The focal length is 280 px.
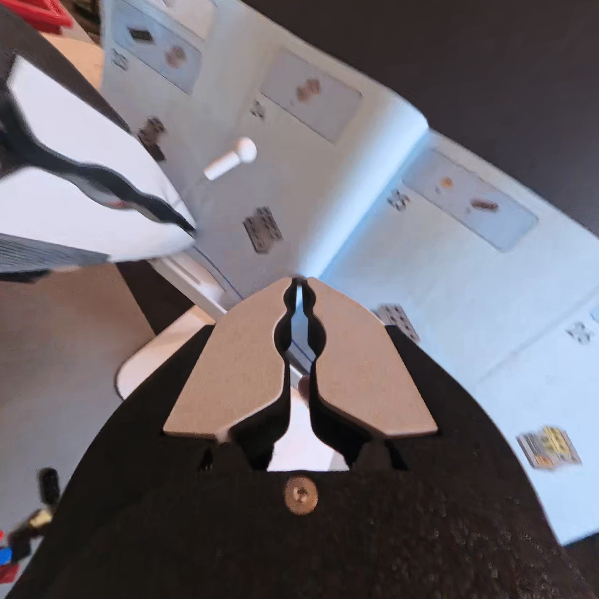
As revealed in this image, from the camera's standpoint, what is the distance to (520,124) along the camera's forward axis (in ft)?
0.356

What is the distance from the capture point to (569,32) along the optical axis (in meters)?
0.098

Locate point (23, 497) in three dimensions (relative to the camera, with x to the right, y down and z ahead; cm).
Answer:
(-19.3, 13.8, 19.8)

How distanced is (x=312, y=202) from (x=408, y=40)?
0.073 metres

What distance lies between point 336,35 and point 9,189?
0.140m

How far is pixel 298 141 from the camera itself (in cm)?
12.8

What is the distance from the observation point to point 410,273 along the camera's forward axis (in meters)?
0.134

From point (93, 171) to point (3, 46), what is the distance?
42 mm

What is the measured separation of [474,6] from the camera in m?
0.104

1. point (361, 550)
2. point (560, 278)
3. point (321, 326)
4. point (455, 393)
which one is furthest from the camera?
point (560, 278)

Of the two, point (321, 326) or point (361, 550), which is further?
point (321, 326)

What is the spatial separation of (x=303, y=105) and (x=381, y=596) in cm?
15.3

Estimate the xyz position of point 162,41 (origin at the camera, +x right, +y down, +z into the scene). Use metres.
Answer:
(-0.068, -0.128, 0.140)

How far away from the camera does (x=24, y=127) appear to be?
0.331 ft

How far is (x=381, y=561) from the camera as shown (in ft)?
0.139

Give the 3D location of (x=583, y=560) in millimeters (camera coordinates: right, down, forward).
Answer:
(1223, 1126, 1208)

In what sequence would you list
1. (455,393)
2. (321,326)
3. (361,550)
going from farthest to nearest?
(321,326)
(455,393)
(361,550)

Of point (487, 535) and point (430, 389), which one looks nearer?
point (487, 535)

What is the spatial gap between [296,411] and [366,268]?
8.86 inches

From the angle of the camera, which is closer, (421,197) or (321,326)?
(321,326)

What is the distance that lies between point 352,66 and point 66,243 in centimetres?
14.0

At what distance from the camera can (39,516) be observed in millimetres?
194

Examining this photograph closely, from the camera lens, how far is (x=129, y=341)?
29.5cm
